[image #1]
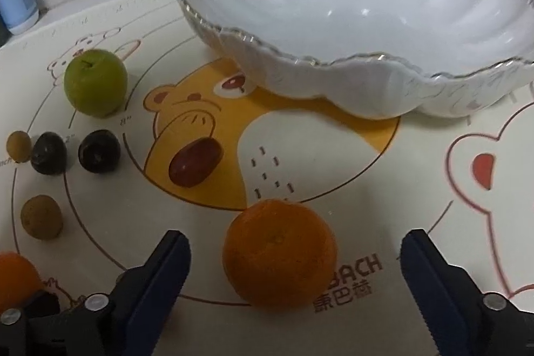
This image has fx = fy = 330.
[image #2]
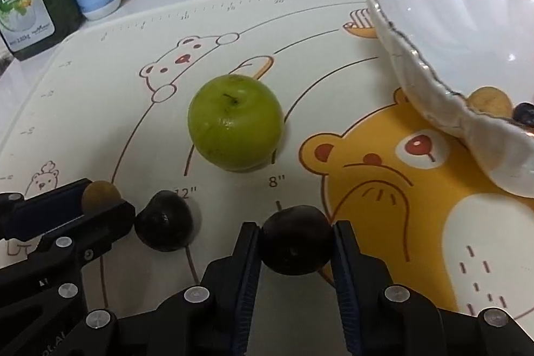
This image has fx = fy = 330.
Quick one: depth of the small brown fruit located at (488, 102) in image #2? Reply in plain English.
6.2in or so.
